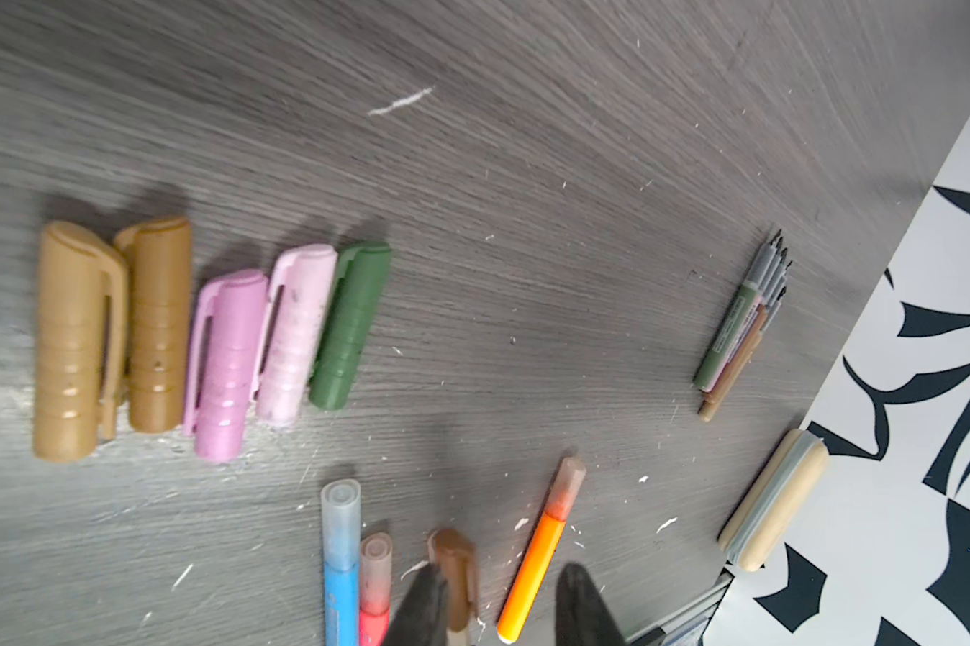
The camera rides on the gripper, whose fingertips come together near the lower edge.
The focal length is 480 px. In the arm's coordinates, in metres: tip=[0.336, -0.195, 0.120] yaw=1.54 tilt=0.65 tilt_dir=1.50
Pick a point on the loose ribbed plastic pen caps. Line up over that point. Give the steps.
Loose ribbed plastic pen caps: pixel (231, 364)
Going straight down, the gripper lands at: (315, 366)
Gap right in the picture ≈ -0.023 m
Gap up in the picture ≈ 0.009 m
Picture right, in the arm's axes = (cos(yaw), sin(yaw)) = (cos(1.54), sin(1.54)) = (0.031, 1.000)
Picture up, in the arm's axes = (-sin(yaw), cos(yaw)) = (-1.000, 0.031)
Move = gap right × picture right + gap up × picture up = -0.023 × (0.031, 1.000) + 0.009 × (-1.000, 0.031) = (-0.010, -0.023) m
Goal = tip + move = (0.336, -0.195) + (-0.010, -0.023) = (0.326, -0.218) m
Length of the move = √((-0.010)² + (-0.023)²) = 0.025 m
Lined up to begin with (within 0.02 m)? 0.025 ≥ 0.02, so no
